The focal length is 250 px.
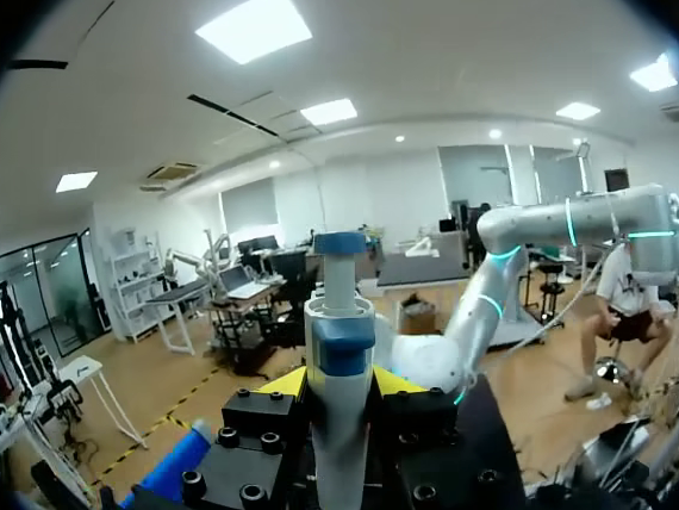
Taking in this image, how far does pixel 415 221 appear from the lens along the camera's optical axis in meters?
4.999

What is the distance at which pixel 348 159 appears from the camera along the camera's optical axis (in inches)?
199.65

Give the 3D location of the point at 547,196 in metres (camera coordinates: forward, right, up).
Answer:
(4.227, 4.734, 1.464)

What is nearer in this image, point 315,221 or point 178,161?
point 178,161

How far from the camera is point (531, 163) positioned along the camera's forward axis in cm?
428.2

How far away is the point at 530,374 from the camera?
1.366 metres

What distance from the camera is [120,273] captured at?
319.1cm

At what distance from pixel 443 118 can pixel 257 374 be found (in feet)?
13.278

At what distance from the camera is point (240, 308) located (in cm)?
186.7

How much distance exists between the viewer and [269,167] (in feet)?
15.548

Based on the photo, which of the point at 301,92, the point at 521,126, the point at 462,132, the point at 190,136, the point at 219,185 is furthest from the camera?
the point at 219,185

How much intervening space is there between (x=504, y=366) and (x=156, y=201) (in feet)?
20.253

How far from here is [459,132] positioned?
3741 millimetres

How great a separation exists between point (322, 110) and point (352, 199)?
104.64 inches

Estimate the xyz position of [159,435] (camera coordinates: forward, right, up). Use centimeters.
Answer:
(118.6, -140.2, -135.3)

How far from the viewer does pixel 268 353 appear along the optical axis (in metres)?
2.492

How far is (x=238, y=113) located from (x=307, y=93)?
0.777 meters

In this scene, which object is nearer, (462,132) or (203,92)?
(203,92)

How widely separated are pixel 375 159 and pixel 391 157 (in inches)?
12.68

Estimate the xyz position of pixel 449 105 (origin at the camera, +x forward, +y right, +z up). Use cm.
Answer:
(276.9, 148.3, 206.2)

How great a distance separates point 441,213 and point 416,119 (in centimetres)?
225.8

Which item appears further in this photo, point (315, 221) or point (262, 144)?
point (315, 221)

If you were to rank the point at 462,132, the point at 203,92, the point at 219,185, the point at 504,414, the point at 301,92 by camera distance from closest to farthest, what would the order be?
the point at 504,414 < the point at 203,92 < the point at 301,92 < the point at 462,132 < the point at 219,185
